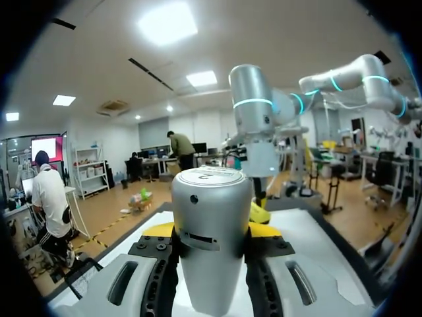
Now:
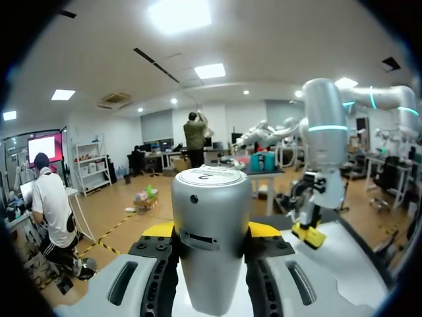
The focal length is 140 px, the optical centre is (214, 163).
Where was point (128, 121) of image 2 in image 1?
[126, 128]
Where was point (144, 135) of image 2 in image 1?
[141, 142]
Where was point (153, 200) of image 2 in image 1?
[147, 202]
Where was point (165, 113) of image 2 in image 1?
[162, 120]
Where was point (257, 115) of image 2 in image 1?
hidden
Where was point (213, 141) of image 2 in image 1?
[208, 147]
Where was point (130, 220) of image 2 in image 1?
[124, 220]
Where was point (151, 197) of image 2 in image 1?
[145, 199]
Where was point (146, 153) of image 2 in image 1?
[144, 159]
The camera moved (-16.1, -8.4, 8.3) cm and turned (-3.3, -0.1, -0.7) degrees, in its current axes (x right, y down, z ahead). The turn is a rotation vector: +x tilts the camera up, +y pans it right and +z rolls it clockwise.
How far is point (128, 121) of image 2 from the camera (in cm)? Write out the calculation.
Same point in image 1: (126, 128)
Lens distortion: too large to triangulate
Depth ≈ 468.8 cm
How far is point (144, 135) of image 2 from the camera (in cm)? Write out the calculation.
Same point in image 1: (141, 142)
Lens distortion: too large to triangulate
Depth ≈ 532.0 cm
